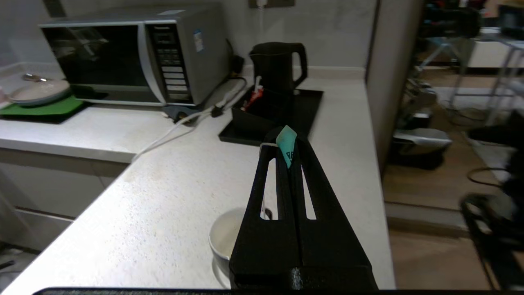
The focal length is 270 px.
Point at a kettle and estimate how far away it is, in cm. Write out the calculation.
Pixel: (272, 53)
Opposite edges: (278, 42), (278, 92)
Apparent span = 92 - 42 = 50 px
Real span ≈ 14.9 cm
Distance from the camera = focal length * real span / apparent span = 270 * 14.9 / 50 = 80.5 cm
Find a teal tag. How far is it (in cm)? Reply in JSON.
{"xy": [286, 137], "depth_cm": 10.5}
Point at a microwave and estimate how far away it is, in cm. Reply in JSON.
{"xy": [142, 55], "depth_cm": 77.1}
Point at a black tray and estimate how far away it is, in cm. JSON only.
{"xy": [299, 118], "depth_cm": 80.7}
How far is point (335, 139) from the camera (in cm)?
72.2
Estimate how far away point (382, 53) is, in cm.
98.3
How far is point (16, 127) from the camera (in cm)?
88.7
